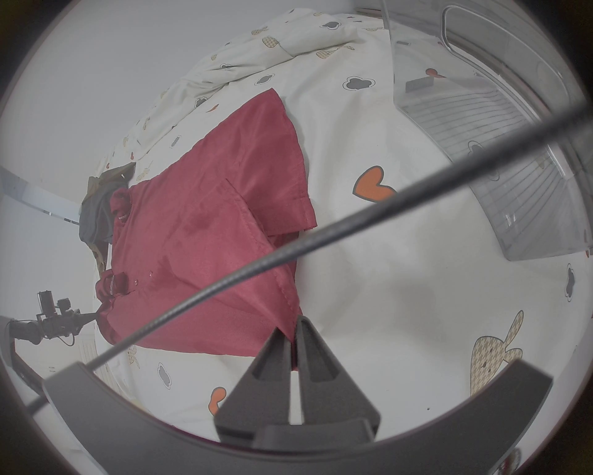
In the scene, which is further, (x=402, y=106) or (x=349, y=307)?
(x=402, y=106)

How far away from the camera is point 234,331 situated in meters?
0.13

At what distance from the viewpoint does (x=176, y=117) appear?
0.37 metres

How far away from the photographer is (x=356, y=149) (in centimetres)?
14.0

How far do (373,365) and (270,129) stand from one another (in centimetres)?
24.8

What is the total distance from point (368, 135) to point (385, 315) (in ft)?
0.55

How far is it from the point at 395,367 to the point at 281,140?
23.3 centimetres

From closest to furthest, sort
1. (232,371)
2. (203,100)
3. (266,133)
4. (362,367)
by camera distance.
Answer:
(362,367) → (232,371) → (266,133) → (203,100)

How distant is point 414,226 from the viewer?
10.7cm

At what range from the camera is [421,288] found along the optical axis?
3.77 inches

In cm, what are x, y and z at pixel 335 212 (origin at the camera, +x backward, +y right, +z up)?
(-13.0, 3.2, 2.1)

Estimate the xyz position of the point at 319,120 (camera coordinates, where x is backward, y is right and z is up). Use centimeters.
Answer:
(-16.4, 2.8, 13.9)

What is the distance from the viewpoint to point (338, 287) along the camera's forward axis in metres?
0.12

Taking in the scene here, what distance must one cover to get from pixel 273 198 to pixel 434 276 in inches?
5.83

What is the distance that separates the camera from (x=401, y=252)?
0.11 metres

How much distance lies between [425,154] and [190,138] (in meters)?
0.42

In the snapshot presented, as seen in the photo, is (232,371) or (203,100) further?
(203,100)

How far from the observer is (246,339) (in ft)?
0.40

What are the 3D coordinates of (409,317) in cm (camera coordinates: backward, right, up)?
(-9.4, 8.2, -5.7)

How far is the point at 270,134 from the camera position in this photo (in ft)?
0.53

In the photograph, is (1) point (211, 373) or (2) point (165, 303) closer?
(1) point (211, 373)

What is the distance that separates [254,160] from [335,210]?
0.10 metres

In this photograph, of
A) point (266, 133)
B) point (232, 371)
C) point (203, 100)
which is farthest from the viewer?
point (203, 100)
